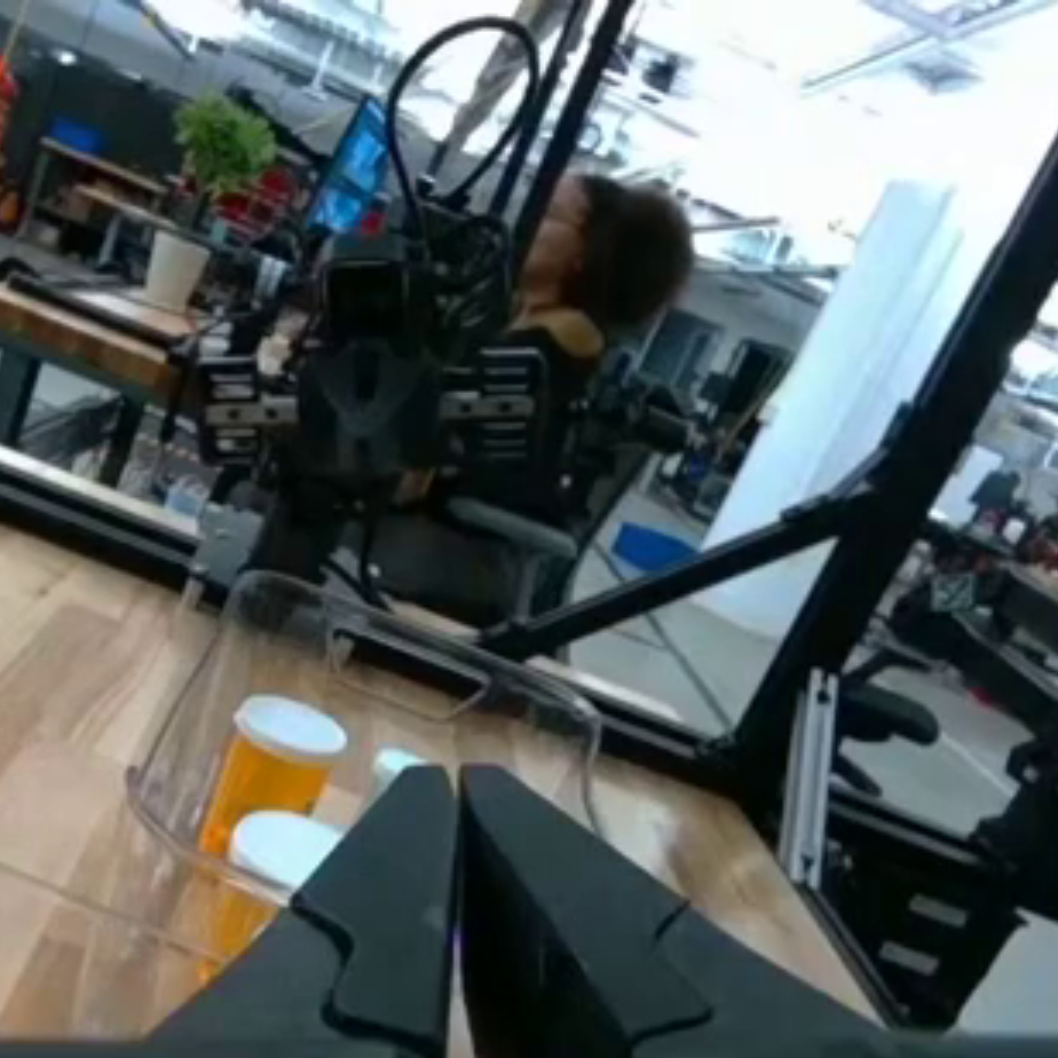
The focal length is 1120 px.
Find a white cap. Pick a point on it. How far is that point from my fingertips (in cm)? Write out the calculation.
Where the fingertips would meet: at (471, 821), depth ~ 11.0 cm
White cap: at (286, 726), depth ~ 44.6 cm
Ahead = object depth - fingertip depth = 44.6 - 11.0 = 33.6 cm
Right of the fingertips ~ -4.2 cm
Down from the fingertips ~ 2.1 cm
Straight-line distance = sqrt(ahead**2 + right**2 + down**2) = sqrt(33.6**2 + (-4.2)**2 + 2.1**2) = 33.9 cm
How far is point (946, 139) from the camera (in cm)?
446.1
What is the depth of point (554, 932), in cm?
7.1
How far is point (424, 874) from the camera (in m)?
0.080
